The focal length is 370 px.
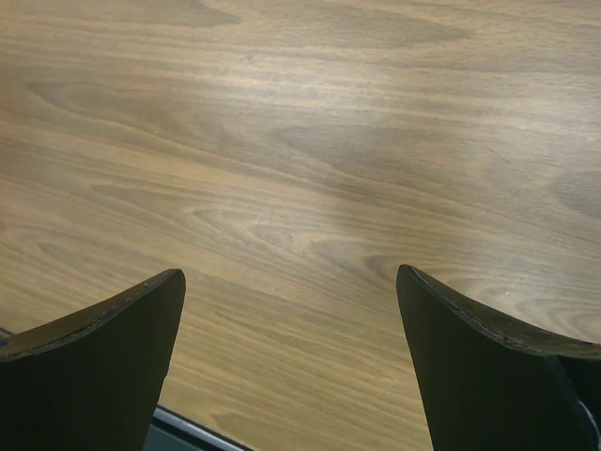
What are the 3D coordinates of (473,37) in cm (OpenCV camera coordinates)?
(9.0, -10.0, 19.3)

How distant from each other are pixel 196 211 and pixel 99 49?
14.0 cm

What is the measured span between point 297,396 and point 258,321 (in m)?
0.064

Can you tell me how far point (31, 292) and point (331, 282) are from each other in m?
0.301

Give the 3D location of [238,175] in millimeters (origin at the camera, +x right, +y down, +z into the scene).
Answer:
(-44, -36, 255)

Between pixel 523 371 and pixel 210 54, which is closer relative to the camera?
pixel 523 371

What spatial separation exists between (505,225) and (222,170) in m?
0.182

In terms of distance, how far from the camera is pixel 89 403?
0.276 ft

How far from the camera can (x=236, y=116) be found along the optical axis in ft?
0.809

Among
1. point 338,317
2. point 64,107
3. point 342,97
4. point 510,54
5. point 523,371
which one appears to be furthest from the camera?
point 64,107

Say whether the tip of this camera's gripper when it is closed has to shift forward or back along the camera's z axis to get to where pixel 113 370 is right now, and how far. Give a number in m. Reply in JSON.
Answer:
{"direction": "back", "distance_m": 0.055}

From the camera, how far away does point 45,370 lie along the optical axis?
0.070 metres

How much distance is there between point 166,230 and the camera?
28.5 centimetres

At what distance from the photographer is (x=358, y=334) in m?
0.251

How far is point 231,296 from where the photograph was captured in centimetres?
27.8

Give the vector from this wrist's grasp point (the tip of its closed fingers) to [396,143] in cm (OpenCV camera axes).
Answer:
(6.1, -6.9, 6.8)

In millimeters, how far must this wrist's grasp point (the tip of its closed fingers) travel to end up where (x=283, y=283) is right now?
115

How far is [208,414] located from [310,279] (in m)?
0.160

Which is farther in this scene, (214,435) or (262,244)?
(214,435)

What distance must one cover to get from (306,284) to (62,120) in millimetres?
237

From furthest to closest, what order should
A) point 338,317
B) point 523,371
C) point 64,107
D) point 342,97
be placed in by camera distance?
point 64,107, point 338,317, point 342,97, point 523,371

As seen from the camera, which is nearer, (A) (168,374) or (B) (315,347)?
(B) (315,347)

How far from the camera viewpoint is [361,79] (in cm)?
21.6

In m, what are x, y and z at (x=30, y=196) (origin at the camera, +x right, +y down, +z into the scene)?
(-0.242, -0.028, 0.327)

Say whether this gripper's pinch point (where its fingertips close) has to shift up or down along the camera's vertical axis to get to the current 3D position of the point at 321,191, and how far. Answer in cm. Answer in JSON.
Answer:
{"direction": "up", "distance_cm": 4.3}

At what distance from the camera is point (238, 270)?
271mm

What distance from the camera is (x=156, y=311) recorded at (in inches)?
4.77
